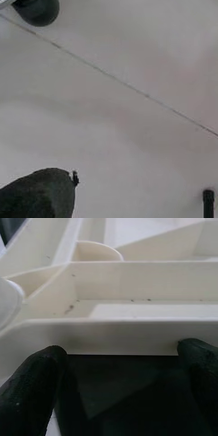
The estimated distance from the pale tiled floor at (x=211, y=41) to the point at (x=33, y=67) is 11.8 inches.
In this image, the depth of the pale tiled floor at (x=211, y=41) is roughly 24.2 inches.
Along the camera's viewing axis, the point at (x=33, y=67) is 23.6 inches out.
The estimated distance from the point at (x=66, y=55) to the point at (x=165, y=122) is 8.2 inches.
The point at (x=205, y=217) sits 26.7 inches from the camera.
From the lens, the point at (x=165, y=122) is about 25.8 inches away.
